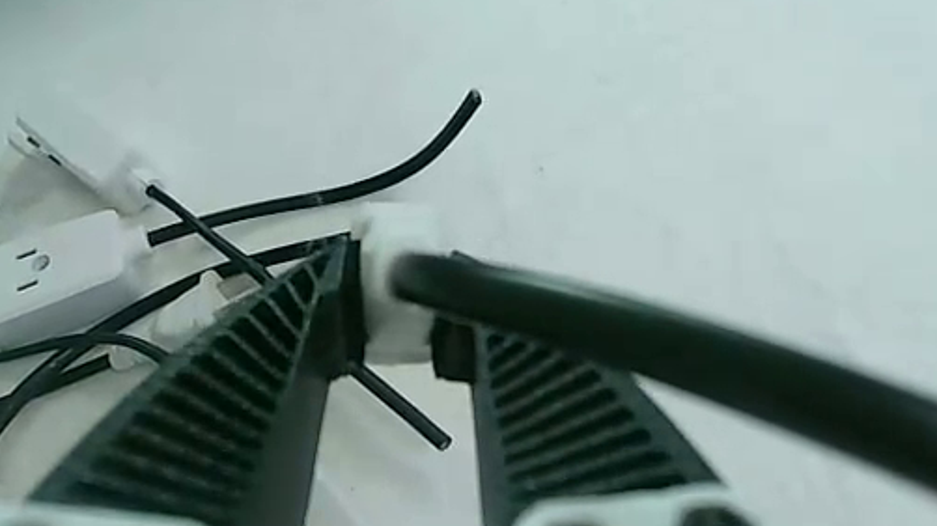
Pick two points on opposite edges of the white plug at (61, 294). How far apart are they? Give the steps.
Actual size ≈ 3.4 cm
Opposite edges: (41, 230), (73, 331)
Size in pixels = √((73 − 41)² + (331 − 230)²) = 106 px
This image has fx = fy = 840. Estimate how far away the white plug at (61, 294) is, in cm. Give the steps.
Depth = focal length × actual size / size in pixels = 840 × 3.4 / 106 = 26.9 cm
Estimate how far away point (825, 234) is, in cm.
23.7
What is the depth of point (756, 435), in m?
0.210
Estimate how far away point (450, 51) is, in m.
0.306
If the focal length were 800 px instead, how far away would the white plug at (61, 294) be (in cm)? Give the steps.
Depth = focal length × actual size / size in pixels = 800 × 3.4 / 106 = 25.7 cm
